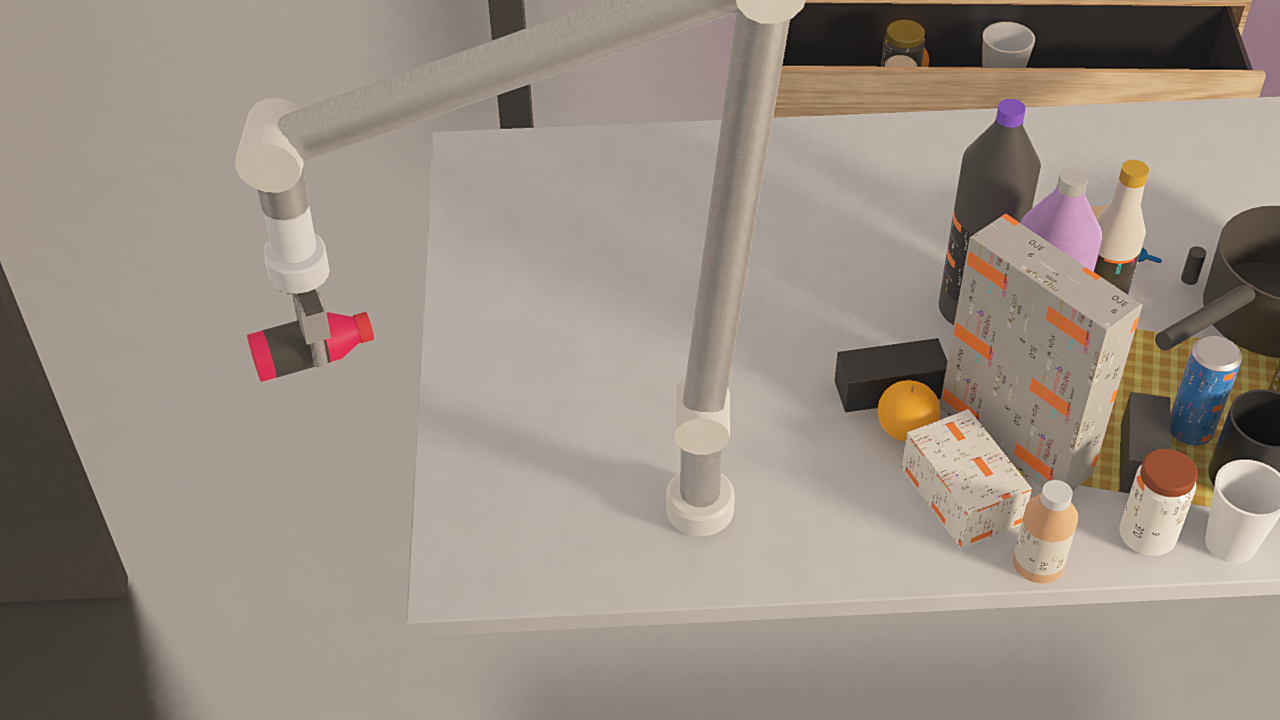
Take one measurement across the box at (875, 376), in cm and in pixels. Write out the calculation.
Real size: about 12.8 cm
Edge pixels: (835, 382), (946, 367)
Apparent size = sqrt((946 - 835)^2 + (382 - 367)^2) = 112 px
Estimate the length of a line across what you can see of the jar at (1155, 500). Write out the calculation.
Real size: about 6.1 cm
Edge pixels: (1130, 492), (1187, 511)
Apparent size = sqrt((1187 - 1130)^2 + (511 - 492)^2) = 60 px
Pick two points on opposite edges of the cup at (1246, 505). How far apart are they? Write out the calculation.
Real size: about 11.0 cm
Edge pixels: (1236, 562), (1254, 461)
Apparent size = sqrt((1254 - 1236)^2 + (562 - 461)^2) = 103 px
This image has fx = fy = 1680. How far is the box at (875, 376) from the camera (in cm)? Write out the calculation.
Depth = focal length * real size / apparent size = 1680 * 12.8 / 112 = 192.0 cm
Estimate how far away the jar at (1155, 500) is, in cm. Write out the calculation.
Depth = focal length * real size / apparent size = 1680 * 6.1 / 60 = 170.8 cm
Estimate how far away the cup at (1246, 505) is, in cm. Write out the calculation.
Depth = focal length * real size / apparent size = 1680 * 11.0 / 103 = 179.4 cm
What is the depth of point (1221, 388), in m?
1.836
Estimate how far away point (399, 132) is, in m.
3.395
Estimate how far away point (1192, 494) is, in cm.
174.4
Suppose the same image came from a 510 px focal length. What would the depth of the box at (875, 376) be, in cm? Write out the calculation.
Depth = focal length * real size / apparent size = 510 * 12.8 / 112 = 58.3 cm
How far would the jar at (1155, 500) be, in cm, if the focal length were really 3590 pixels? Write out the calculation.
Depth = focal length * real size / apparent size = 3590 * 6.1 / 60 = 365.0 cm
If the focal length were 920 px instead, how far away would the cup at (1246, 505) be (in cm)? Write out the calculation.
Depth = focal length * real size / apparent size = 920 * 11.0 / 103 = 98.3 cm
